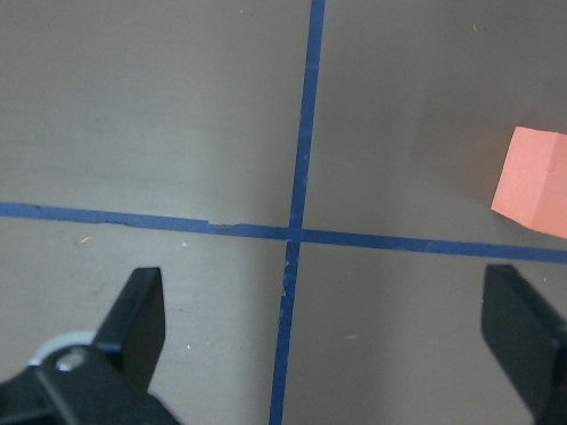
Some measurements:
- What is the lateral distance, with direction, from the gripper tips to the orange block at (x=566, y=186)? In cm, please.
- 15.9 cm to the right
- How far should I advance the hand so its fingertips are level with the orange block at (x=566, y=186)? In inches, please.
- 6.8 in
